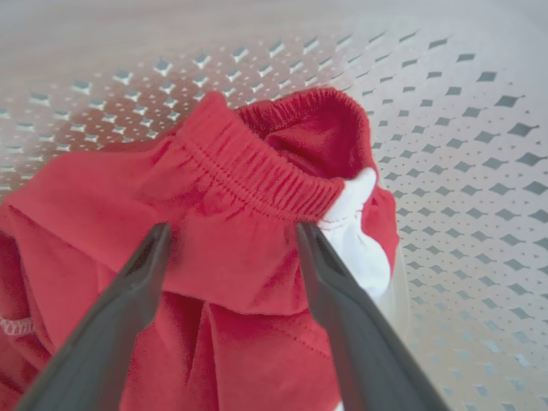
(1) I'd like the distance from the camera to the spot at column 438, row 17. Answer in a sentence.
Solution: The distance between the lens and the spot at column 438, row 17 is 13.0 cm.
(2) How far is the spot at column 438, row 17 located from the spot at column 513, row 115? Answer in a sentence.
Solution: distance from the spot at column 438, row 17 to the spot at column 513, row 115 is roughly 4.8 cm
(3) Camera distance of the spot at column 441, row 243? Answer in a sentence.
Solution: The picture puts the spot at column 441, row 243 at a depth of 17.9 cm.
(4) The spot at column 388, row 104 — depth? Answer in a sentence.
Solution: The depth of the spot at column 388, row 104 is 17.3 cm.
